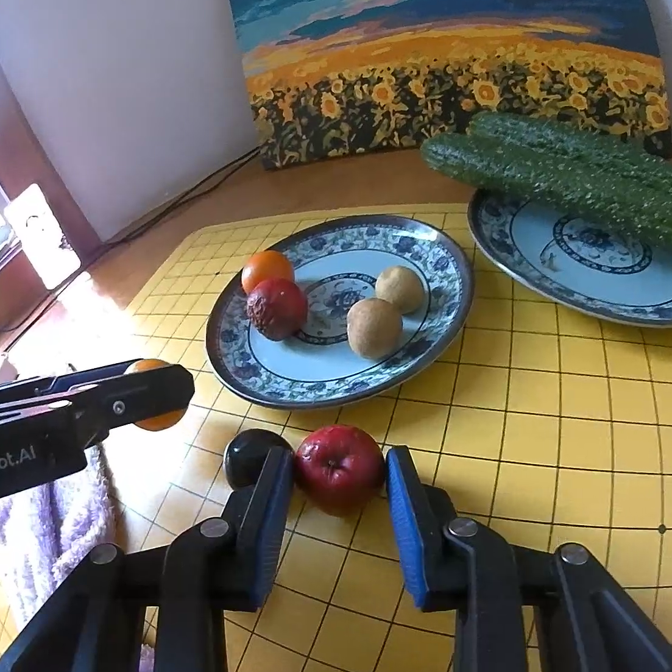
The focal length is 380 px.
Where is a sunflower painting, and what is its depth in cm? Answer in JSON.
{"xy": [451, 55], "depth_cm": 27.8}
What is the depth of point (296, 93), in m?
0.352
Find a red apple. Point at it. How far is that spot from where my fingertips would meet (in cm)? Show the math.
Where the fingertips would meet: pixel (344, 464), depth ≈ 12.9 cm
Red apple: pixel (339, 465), depth ≈ 11.4 cm
Ahead = object depth - fingertip depth = 11.4 - 12.9 = -1.5 cm
Right of the fingertips ≈ -0.2 cm
Down from the fingertips ≈ -0.4 cm
Straight-line distance = √(ahead² + right² + down²) = √((-1.5)² + (-0.2)² + (-0.4)²) = 1.6 cm
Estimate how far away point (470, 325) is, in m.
0.176
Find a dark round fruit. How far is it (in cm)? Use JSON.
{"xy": [250, 454], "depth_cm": 13.7}
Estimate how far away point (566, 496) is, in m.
0.112
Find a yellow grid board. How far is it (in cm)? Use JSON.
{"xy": [585, 415], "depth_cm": 12.9}
